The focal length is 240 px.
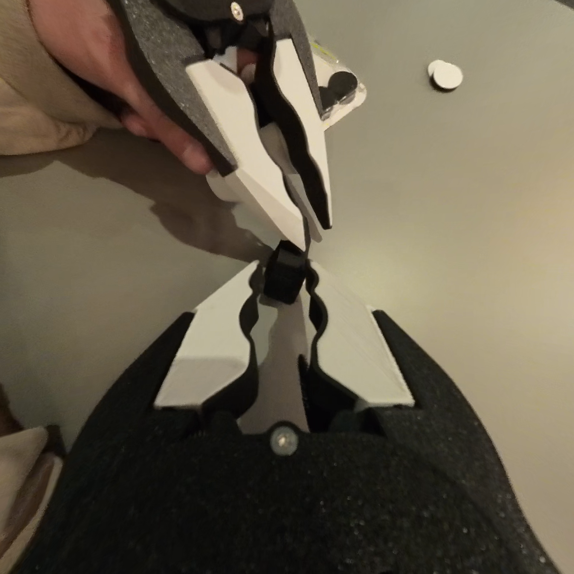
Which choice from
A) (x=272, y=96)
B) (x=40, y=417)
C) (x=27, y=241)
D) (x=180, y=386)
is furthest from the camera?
(x=27, y=241)

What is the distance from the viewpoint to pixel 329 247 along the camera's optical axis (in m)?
0.186

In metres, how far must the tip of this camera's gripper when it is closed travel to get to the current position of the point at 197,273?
0.072

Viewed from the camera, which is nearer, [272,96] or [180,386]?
[180,386]

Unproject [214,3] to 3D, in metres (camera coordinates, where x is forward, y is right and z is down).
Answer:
(0.097, -0.029, -0.114)

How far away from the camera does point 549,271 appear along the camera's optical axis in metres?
0.183

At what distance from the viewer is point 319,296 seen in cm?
10.2

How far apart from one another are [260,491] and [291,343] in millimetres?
126

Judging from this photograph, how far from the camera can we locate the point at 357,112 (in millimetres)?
213

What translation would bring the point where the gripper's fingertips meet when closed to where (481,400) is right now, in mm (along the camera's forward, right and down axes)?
(11, 133, 92)

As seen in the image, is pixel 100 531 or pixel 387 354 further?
pixel 387 354

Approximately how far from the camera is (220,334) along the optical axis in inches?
3.27

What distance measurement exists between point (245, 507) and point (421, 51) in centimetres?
34.7

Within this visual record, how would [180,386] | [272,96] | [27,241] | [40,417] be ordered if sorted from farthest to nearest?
[27,241]
[40,417]
[272,96]
[180,386]

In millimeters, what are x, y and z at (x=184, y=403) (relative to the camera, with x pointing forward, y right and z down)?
(63, -27, 30)

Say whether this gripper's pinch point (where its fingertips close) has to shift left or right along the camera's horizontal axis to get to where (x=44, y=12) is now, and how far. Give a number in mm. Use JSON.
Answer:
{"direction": "left", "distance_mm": 115}

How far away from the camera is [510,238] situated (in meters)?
0.188

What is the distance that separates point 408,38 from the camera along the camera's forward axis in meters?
0.231

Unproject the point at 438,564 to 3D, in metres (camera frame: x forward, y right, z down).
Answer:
(0.037, 0.023, 0.043)

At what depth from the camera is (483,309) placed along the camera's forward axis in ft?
0.579

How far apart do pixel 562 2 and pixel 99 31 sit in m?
0.421

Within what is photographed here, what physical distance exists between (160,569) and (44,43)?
219 mm

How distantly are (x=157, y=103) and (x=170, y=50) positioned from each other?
18 mm

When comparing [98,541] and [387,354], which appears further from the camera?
[387,354]

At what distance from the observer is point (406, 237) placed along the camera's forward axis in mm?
188

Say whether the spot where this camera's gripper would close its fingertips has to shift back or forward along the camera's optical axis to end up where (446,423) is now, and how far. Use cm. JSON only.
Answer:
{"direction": "back", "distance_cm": 9.4}

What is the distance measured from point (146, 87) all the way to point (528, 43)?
35.1 centimetres
